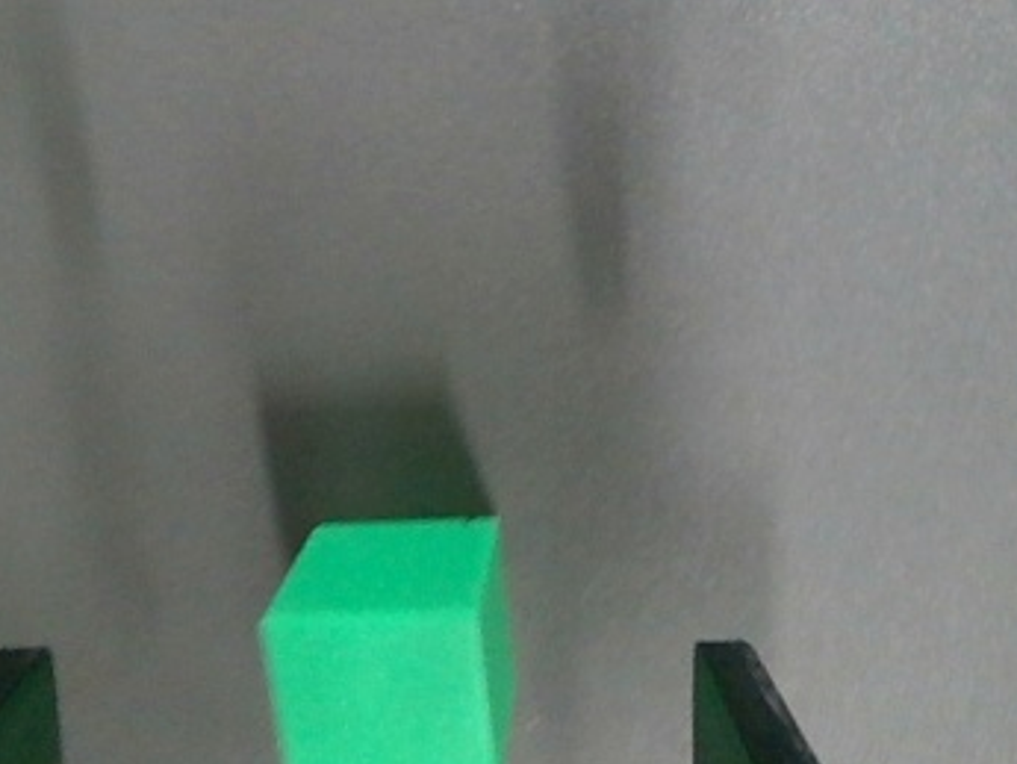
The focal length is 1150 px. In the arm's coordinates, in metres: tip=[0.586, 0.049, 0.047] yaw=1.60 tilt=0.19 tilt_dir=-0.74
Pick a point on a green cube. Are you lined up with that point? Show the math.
Green cube: at (387, 641)
Where the gripper would land: (397, 671)
Offset right in the picture ~ -0.002 m
Offset up in the picture ~ 0.005 m
Picture right, in the arm's axes = (cos(yaw), sin(yaw)) = (cos(1.60), sin(1.60)) = (-0.029, 1.000)
Picture up, in the arm's axes = (-sin(yaw), cos(yaw)) = (-1.000, -0.029)
Move = offset right * picture right + offset up * picture up = -0.002 * (-0.029, 1.000) + 0.005 * (-1.000, -0.029) = (-0.005, -0.002) m
Target = tip + move = (0.586, 0.049) + (-0.005, -0.002) = (0.581, 0.047) m
Length of the move = sqrt((-0.005)**2 + (-0.002)**2) = 0.005 m
Lined up (within 0.02 m)? 0.005 < 0.02, so yes
